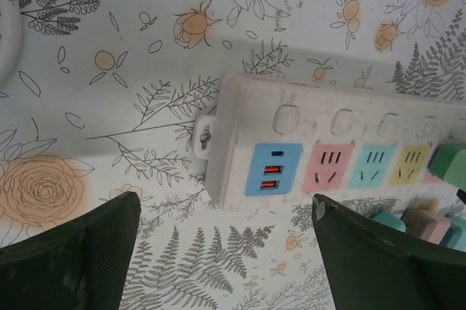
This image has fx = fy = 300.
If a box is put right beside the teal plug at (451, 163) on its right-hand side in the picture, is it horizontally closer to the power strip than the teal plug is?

no

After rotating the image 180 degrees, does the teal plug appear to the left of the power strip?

yes

